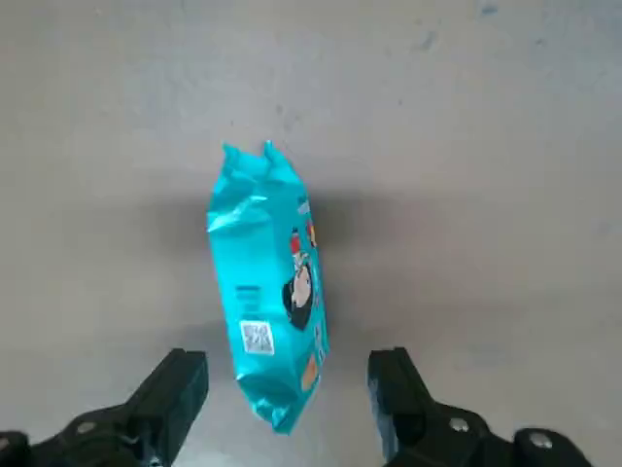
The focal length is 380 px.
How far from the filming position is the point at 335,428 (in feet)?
0.74

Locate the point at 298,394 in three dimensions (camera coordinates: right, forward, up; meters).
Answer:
(-0.007, 0.167, -0.070)

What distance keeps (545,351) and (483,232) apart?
8.9 cm

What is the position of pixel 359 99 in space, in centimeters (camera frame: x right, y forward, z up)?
(2.3, 19.0, 7.0)

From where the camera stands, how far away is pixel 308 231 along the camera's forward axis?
0.19 metres

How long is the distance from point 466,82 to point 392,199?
0.07m

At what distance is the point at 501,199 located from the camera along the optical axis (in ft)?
0.68

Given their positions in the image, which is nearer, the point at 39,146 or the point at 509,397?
the point at 39,146

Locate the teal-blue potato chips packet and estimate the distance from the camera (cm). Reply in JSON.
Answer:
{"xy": [267, 293], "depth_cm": 15.9}

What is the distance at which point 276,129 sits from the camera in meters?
0.19

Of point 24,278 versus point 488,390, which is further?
point 488,390

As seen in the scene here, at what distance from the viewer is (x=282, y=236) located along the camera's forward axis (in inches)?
6.19

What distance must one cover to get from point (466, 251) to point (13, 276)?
0.794 feet

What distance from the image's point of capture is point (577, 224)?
214mm

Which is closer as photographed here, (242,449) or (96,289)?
(96,289)

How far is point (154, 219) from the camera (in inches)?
7.58

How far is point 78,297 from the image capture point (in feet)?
0.65

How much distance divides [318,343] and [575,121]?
18.3cm
